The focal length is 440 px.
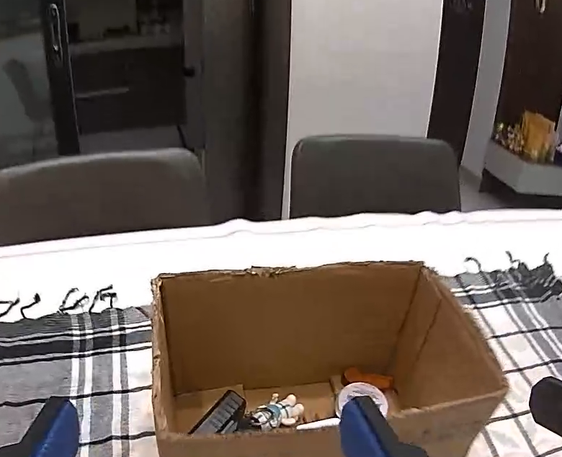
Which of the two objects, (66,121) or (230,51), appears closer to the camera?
(66,121)

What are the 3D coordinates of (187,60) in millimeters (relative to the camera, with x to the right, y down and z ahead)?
(-327, -640, 1560)

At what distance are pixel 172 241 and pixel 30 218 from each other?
242mm

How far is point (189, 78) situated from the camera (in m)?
1.614

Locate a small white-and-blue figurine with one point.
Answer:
(278, 409)

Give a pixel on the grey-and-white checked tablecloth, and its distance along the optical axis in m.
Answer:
(99, 375), 0.416 m

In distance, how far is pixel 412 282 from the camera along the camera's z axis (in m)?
0.382

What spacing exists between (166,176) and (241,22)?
3.547ft

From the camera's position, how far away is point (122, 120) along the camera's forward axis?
100.03 inches

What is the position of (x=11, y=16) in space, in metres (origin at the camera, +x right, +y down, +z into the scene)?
(-0.846, -0.747, 1.158)

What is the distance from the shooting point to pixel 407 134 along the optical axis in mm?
1684

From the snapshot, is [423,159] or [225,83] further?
[225,83]

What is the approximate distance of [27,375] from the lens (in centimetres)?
40.0

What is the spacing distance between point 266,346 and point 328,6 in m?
1.309

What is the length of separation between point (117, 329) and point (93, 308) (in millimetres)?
52

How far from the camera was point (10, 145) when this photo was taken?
1.376 m

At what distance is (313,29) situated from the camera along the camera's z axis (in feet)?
4.552

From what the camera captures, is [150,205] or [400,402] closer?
[400,402]

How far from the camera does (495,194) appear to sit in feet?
9.144

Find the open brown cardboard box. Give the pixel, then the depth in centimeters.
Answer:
[321,447], 23.7 centimeters
